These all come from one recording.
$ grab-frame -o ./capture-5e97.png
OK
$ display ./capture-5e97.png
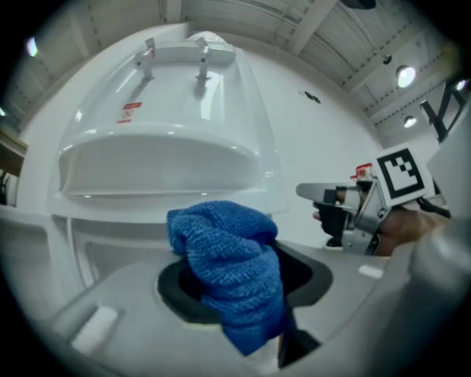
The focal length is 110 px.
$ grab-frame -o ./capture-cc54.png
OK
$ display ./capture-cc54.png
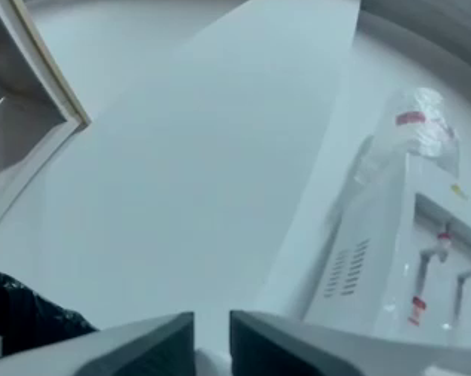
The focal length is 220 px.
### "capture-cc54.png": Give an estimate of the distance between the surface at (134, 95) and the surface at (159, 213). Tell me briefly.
37.2 cm

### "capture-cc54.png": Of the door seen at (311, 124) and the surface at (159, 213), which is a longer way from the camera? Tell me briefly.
The door seen at (311, 124) lies farther out.

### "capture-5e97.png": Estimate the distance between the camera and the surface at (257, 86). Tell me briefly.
The camera is 58.1 cm from the surface at (257, 86).

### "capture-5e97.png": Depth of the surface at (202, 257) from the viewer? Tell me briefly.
Somewhere near 6.1 cm.

